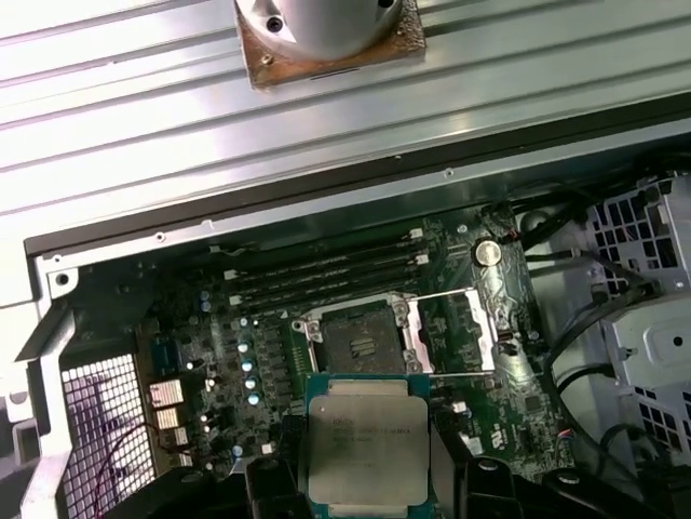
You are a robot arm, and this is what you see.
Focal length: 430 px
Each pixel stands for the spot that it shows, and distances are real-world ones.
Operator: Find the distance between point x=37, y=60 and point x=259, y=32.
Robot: roughly 21.1 centimetres
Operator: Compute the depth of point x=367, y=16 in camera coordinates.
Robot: roughly 33.5 centimetres
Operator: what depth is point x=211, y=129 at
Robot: roughly 37.8 centimetres
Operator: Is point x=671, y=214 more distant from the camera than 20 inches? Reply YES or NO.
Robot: NO
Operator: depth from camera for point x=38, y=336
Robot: roughly 20.4 centimetres
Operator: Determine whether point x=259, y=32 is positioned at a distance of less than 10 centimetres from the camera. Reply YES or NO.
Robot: NO
